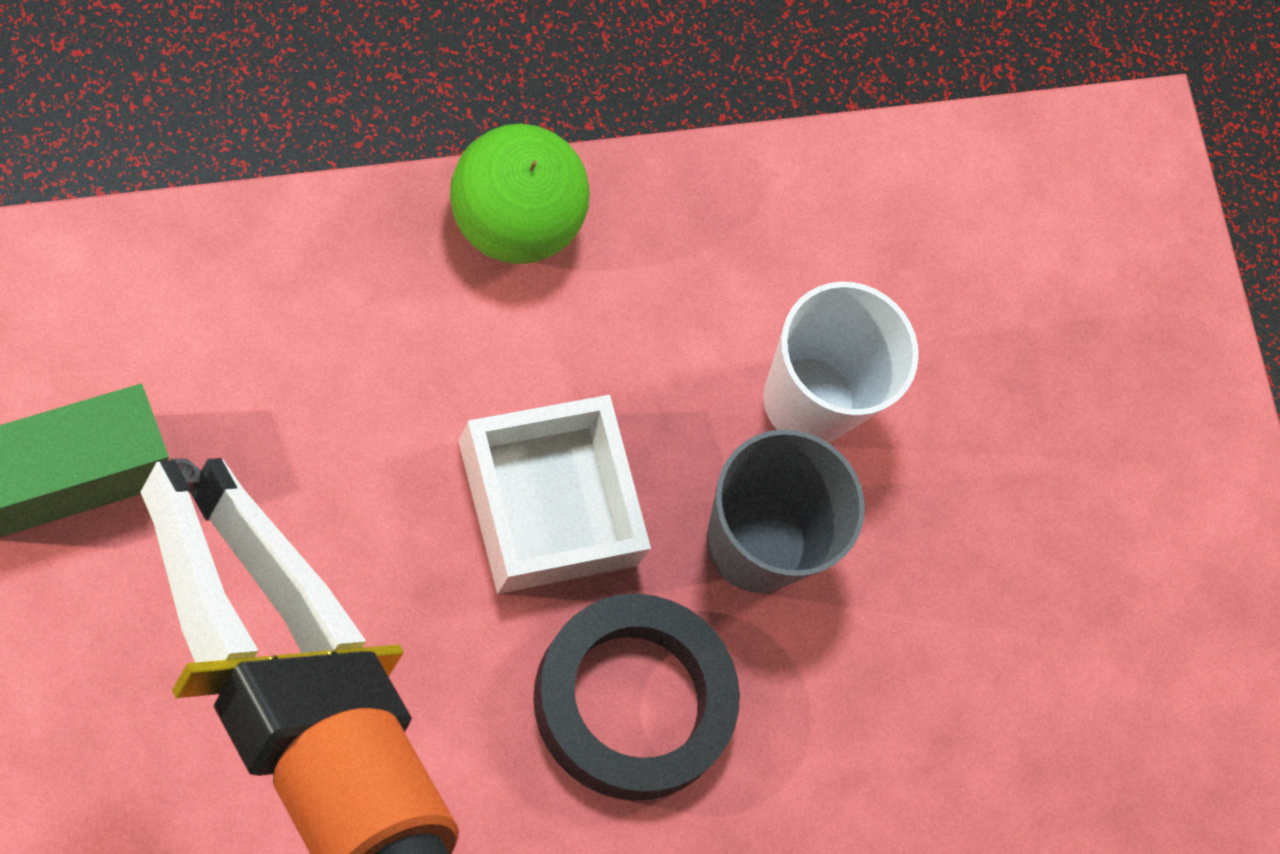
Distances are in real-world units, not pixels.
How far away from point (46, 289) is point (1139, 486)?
656 millimetres

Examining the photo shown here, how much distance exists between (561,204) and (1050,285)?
323 millimetres

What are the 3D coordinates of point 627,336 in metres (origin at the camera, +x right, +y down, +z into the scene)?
(-0.007, -0.053, 2.093)

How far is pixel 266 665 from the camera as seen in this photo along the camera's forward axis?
1.662 meters

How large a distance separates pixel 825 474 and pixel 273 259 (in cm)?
34.3

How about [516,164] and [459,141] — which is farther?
[459,141]

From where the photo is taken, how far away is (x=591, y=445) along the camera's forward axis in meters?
2.063

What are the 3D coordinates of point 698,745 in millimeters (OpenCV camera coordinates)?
(33, 179, 1996)

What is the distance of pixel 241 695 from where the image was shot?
1.653m

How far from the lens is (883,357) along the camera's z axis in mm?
2063

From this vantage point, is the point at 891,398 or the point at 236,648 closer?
the point at 236,648

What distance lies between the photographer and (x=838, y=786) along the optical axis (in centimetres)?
203.1

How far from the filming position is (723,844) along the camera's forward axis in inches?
78.97

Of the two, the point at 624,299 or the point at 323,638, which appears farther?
the point at 624,299

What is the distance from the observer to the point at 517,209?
2029 mm

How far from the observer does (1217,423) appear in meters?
2.156

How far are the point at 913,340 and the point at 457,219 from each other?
27.2cm
